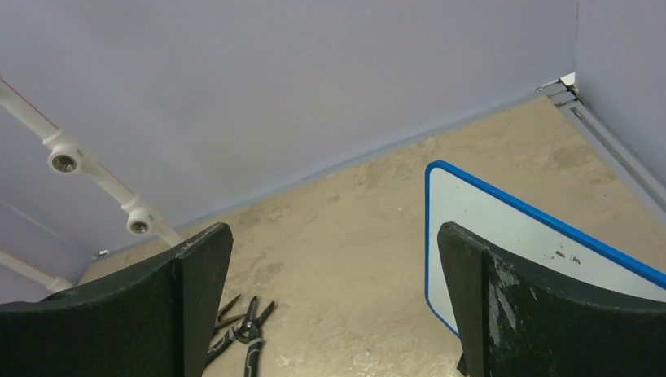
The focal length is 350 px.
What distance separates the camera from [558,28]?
0.557 metres

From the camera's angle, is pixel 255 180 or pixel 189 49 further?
pixel 255 180

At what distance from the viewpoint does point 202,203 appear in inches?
32.44

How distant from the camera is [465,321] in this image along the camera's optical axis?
112 mm

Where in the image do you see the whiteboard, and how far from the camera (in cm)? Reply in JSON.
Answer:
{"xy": [508, 228], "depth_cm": 25.6}

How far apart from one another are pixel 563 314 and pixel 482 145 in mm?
561

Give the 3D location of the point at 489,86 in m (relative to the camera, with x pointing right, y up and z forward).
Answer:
(0.281, 0.182, 0.627)

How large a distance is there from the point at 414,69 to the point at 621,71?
29.1cm

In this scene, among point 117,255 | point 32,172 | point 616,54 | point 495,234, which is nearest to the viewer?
point 495,234

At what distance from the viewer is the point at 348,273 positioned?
533 mm

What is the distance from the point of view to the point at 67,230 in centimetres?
88.4

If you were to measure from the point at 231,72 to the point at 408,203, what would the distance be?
0.372 meters

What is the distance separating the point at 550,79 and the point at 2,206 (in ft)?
3.872

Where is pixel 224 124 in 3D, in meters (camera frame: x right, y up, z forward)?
(-0.208, 0.123, 0.679)

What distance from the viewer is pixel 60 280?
83.4cm

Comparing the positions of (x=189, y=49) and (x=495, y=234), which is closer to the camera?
(x=495, y=234)

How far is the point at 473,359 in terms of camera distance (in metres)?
0.107

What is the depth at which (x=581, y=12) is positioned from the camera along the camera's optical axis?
20.64 inches
